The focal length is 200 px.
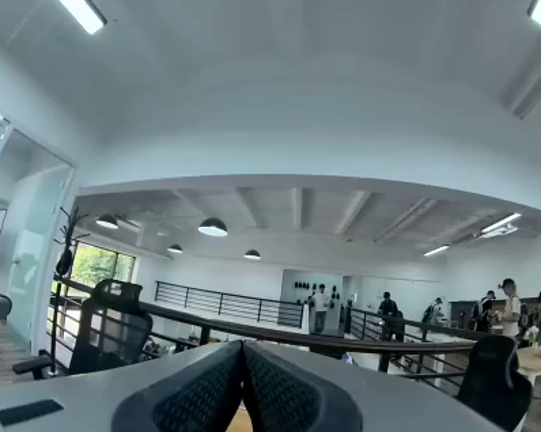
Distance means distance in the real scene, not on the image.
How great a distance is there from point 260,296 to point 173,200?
4.032 metres

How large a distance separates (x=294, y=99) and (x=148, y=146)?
164.5 centimetres

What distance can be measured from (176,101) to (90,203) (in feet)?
13.467

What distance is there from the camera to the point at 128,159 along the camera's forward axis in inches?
79.55

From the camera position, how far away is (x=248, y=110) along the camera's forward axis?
2003 millimetres

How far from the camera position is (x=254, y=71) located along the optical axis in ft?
7.126

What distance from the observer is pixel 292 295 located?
20.259ft

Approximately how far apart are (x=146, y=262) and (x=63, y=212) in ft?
18.048

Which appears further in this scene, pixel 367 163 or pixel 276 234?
pixel 276 234

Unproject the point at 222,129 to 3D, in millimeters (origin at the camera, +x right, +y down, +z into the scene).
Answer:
(-463, -869, 1950)

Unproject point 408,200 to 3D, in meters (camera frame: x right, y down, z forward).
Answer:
(3.088, -0.406, 4.240)

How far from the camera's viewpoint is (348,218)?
5.491 meters

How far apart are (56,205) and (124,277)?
5.509m

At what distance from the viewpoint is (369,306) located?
5.488 meters

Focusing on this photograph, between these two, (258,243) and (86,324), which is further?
(258,243)

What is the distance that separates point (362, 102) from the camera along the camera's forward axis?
1.869m

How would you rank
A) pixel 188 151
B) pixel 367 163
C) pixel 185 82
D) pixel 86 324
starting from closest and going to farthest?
pixel 86 324
pixel 367 163
pixel 188 151
pixel 185 82

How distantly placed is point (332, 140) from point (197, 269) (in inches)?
254.77

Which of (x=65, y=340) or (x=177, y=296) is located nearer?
(x=65, y=340)

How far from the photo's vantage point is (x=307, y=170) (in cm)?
162.7

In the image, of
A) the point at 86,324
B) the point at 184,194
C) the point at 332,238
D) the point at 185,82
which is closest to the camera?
the point at 86,324

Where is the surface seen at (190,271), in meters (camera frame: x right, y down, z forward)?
(-2.847, 1.954, 6.778)

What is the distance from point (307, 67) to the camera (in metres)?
2.112
